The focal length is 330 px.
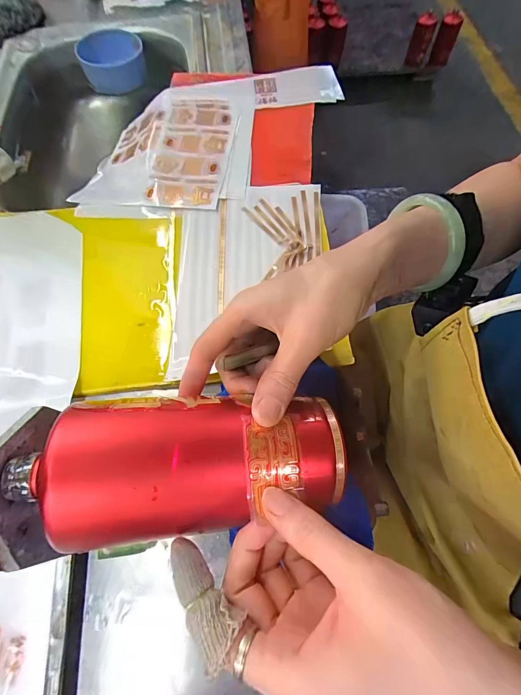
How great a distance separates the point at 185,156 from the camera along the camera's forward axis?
17.71 inches

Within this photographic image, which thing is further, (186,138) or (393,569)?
(186,138)

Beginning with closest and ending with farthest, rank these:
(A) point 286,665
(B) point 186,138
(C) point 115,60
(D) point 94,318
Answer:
(A) point 286,665, (D) point 94,318, (B) point 186,138, (C) point 115,60

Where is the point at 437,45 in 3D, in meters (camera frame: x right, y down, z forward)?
(0.907, -1.551, 1.717)

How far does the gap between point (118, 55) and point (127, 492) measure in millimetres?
757

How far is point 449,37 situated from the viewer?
1.74 meters

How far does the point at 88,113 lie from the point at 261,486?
2.476 ft

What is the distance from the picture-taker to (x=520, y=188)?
278mm

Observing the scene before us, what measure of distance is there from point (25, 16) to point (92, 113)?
0.18 metres

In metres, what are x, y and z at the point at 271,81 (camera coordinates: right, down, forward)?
(0.016, -0.402, 0.507)

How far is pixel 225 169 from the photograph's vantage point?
0.43 meters

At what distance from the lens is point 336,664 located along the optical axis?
0.14m

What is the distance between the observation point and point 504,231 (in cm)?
29.4

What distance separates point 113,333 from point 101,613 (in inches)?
9.69

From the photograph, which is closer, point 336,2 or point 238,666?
point 238,666

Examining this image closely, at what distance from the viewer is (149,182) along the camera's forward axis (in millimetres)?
428

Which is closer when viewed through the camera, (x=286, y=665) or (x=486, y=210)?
(x=286, y=665)

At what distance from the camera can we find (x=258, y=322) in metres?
0.21

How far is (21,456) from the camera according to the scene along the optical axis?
0.670 ft

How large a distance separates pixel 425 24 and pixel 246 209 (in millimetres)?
2039

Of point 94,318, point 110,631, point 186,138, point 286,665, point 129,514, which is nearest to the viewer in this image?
point 286,665

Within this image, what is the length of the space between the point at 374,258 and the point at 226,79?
19.45 inches

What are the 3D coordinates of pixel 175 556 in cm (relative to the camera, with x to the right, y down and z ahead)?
(-4.6, 11.3, 18.0)
